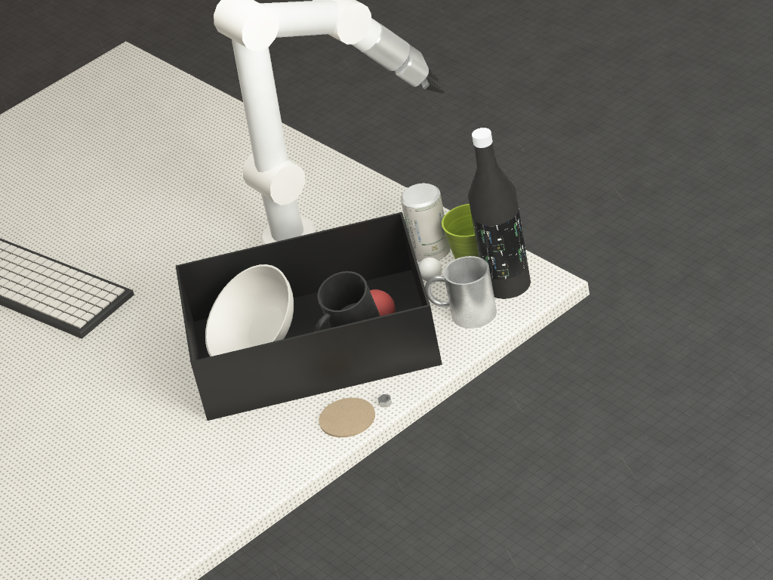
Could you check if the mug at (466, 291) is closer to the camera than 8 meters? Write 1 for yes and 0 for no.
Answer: 1
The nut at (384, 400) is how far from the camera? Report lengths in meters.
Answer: 3.61
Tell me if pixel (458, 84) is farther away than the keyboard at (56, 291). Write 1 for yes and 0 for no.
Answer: 1
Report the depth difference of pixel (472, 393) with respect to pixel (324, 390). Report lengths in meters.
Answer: 1.17
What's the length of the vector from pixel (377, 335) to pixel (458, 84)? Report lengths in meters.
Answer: 2.23
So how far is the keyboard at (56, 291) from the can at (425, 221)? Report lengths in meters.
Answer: 0.65
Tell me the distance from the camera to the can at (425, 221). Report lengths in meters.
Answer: 3.81
